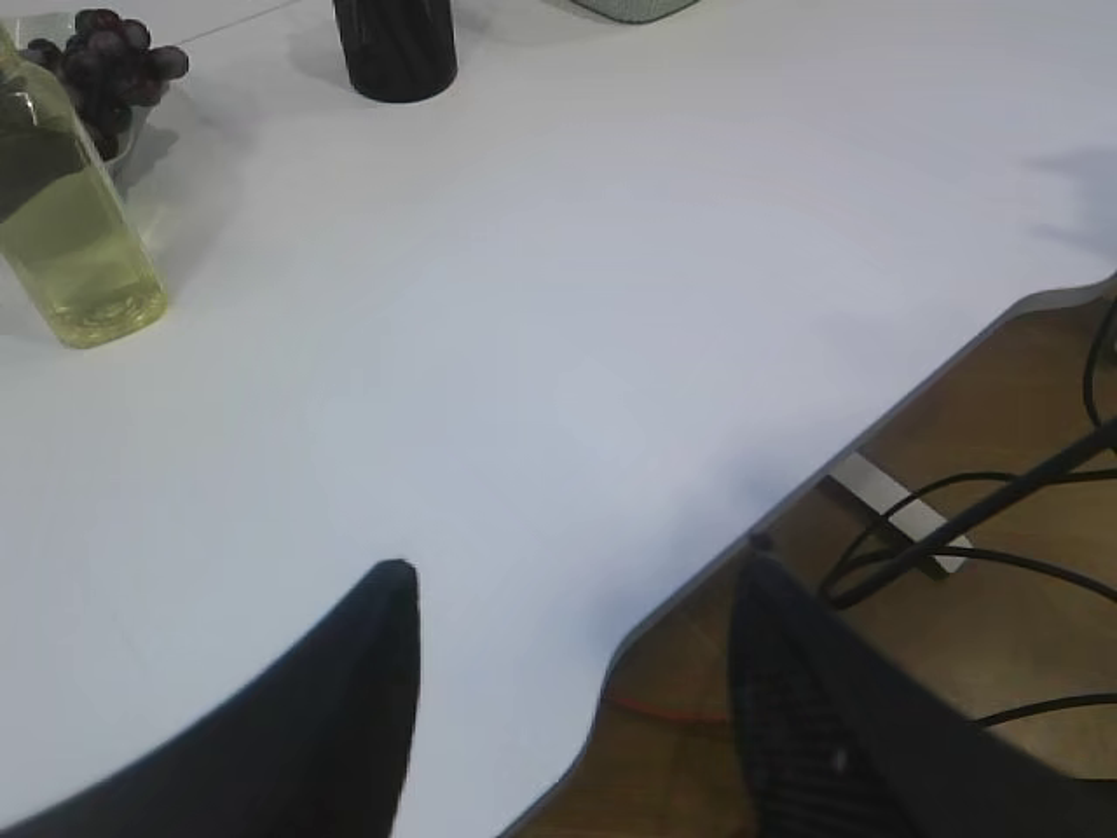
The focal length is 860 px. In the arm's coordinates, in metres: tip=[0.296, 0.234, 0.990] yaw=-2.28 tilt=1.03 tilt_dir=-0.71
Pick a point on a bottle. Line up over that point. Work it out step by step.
Bottle: at (82, 266)
Going straight down, the gripper lands: below the image
Error right in the image ≈ -0.244 m
Error up in the image ≈ 0.268 m
Image right, in the arm's axes = (cos(yaw), sin(yaw)) = (cos(-2.28), sin(-2.28)) = (-0.651, -0.759)
Image up, in the arm's axes = (-sin(yaw), cos(yaw)) = (0.759, -0.651)
Move = error right · image right + error up · image up = -0.244 · (-0.651, -0.759) + 0.268 · (0.759, -0.651) = (0.362, 0.011) m
Target = tip + move = (0.296, 0.234) + (0.362, 0.011) = (0.658, 0.245) m
Length of the move = √(0.362² + 0.011²) = 0.362 m
Lined up to begin with (within 0.02 m)? 0.362 ≥ 0.02, so no
